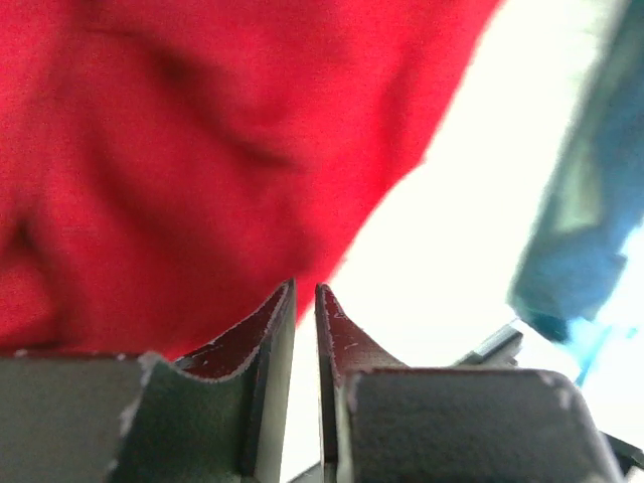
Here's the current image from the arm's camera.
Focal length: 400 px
The real-world distance between the spot at pixel <358, 181> and the spot at pixel <496, 106> is approximately 4 inches.
The range from the camera to the red cloth seen at <181, 151> is 5 inches.
Taking the spot at pixel <27, 375> as the reference, the spot at pixel <496, 106> is farther away by 7 inches.
The range from the camera to the spot at pixel <205, 113> is 5 inches.
Of the spot at pixel <15, 301> and the spot at pixel <358, 181>, nearest the camera position is the spot at pixel <15, 301>.
The camera sees the spot at pixel <245, 83> at a depth of 5 inches.
The spot at pixel <148, 78> sits 4 inches from the camera.
